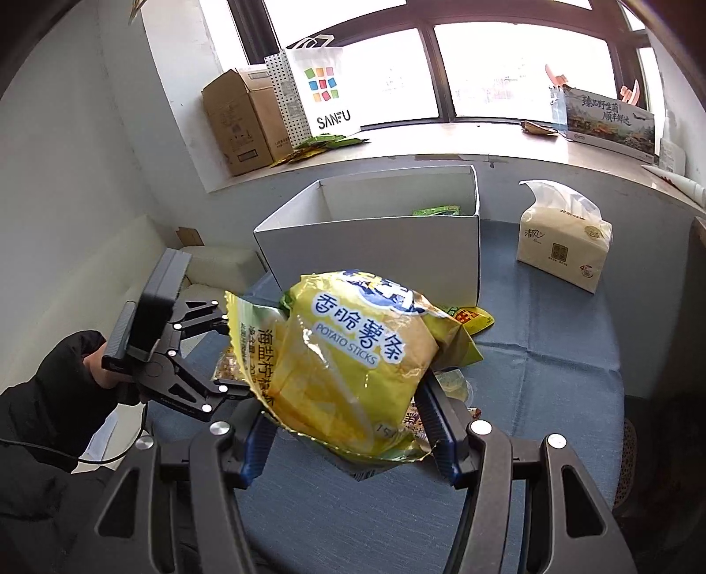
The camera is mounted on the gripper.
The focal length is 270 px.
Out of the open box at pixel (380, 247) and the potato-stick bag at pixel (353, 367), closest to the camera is the potato-stick bag.
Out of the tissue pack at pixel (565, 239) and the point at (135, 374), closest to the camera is the point at (135, 374).
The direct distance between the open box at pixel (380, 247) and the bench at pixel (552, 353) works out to 22.6 cm.
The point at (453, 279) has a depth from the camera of 28.7 cm.
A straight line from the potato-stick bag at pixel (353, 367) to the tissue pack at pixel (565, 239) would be 34.0 cm long.
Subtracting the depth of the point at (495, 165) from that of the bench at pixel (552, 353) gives -14.9 cm.
